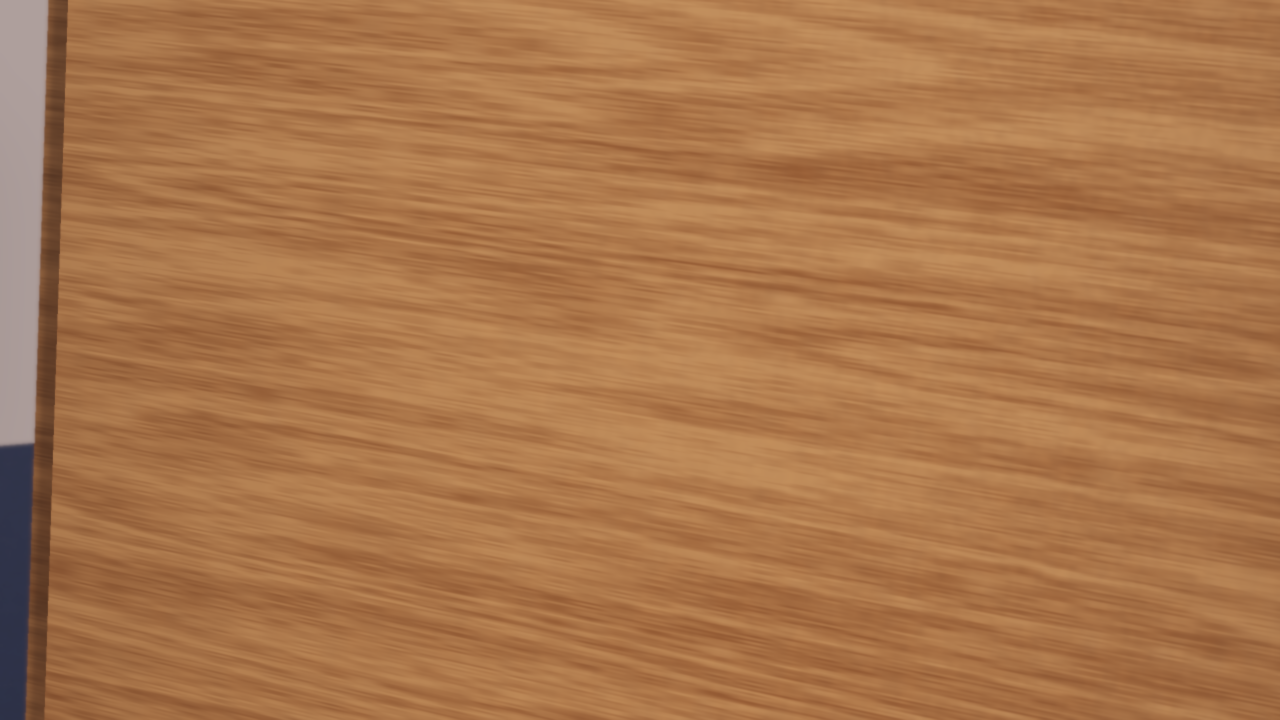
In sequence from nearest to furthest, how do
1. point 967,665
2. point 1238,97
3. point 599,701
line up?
point 1238,97, point 967,665, point 599,701

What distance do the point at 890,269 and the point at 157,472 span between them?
0.135 m

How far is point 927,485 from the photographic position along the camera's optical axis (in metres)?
0.322

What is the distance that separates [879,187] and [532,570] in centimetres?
8.4

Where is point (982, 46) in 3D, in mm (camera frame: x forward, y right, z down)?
(310, 48, -44)

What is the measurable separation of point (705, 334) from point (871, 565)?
4.3 centimetres

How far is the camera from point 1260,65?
296 mm

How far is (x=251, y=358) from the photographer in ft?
1.199

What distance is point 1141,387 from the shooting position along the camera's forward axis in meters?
0.308

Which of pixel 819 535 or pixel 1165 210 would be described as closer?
pixel 1165 210

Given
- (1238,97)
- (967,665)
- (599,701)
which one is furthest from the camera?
(599,701)

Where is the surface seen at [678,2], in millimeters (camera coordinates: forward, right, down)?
(327, 6, -53)

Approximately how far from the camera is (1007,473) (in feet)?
1.040

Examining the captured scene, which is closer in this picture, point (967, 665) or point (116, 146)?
point (967, 665)

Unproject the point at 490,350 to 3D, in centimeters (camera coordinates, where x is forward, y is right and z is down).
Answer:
(34.7, -2.4, -0.2)

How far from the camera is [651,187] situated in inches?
13.11

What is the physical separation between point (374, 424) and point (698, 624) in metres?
0.063

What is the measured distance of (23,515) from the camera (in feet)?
14.598

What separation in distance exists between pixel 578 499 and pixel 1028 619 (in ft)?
0.238

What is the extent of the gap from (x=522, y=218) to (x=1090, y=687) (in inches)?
4.36

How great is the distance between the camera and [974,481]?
0.319 meters

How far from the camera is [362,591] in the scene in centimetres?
36.3
